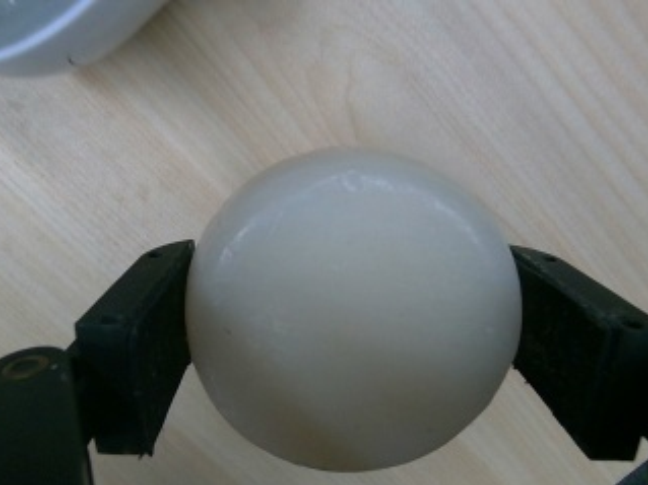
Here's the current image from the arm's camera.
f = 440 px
Q1. distance between pixel (258, 376) and pixel (131, 63) (cm)? Just the number.
A1. 12.6

Q2. Measure the straight-line distance from the white ball near (354, 309) to pixel (421, 108). (Unit: cm) Just the number.
A2. 11.1

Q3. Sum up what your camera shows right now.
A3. My gripper's two dark fingers are on either side of a round, whitish object above a light wood-grain surface.

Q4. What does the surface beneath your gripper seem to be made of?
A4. Light wood, or a wood-look laminate

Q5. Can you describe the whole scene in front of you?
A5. A smooth, rounded, off-white object is held between the two black fingers of my gripper. Below it is a pale surface with a visible wood grain. Part of a shiny, light-coloured object with a curved rim shows at the top left corner.

